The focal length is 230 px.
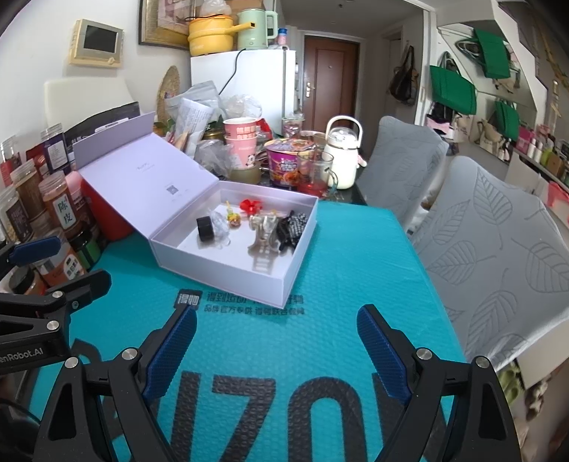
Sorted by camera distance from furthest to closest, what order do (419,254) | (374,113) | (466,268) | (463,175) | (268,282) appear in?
(374,113) > (419,254) > (463,175) > (466,268) > (268,282)

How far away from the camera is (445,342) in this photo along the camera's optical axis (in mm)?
234

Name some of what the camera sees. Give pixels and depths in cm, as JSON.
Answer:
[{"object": "brown door", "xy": [330, 86], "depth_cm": 324.2}, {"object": "white fridge", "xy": [262, 86], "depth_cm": 92.1}]

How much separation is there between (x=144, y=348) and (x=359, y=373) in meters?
0.242

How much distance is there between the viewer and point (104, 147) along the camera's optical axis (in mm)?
330

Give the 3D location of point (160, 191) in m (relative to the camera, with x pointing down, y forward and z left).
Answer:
(-0.074, 0.372, 0.226)

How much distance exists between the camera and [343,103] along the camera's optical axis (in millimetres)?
3395

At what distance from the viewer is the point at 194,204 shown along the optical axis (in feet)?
1.344

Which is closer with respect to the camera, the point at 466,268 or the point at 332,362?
the point at 332,362

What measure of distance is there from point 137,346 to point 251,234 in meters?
0.274

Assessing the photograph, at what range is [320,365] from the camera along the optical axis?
0.231 m

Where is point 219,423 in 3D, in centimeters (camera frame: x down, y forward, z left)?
(19.8, 16.7, 6.5)

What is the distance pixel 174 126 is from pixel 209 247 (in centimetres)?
53.3

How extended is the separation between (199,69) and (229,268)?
1066mm

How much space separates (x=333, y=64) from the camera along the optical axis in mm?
2995

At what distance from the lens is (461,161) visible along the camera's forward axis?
1.311ft

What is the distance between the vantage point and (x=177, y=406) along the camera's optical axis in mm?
175

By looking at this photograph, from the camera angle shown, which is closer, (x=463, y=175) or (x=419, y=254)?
(x=463, y=175)
